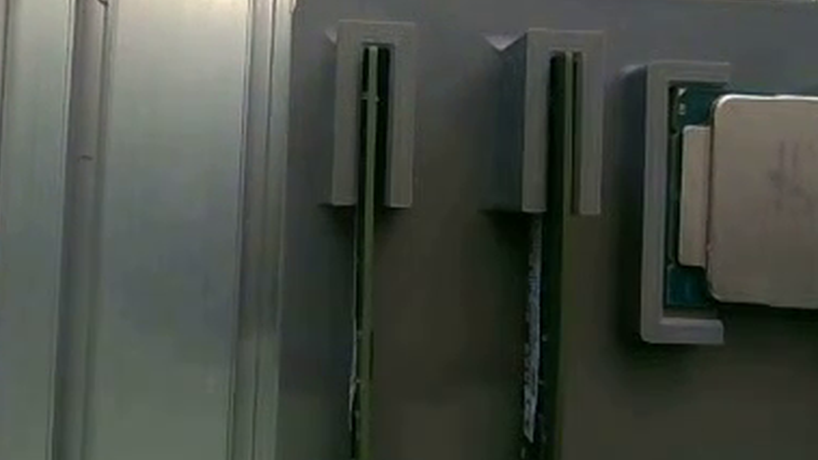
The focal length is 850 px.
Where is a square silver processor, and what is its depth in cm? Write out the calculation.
Position in the image: (793, 210)
Edges: (792, 307), (798, 98)
Apparent size = √((798 − 792)² + (307 − 98)²) = 209 px
True size ≈ 4.3 cm
Depth = focal length × true size ÷ apparent size = 850 × 4.3 ÷ 209 = 17.5 cm
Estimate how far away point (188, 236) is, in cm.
18.9
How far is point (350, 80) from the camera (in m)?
0.17
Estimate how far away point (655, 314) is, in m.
0.17
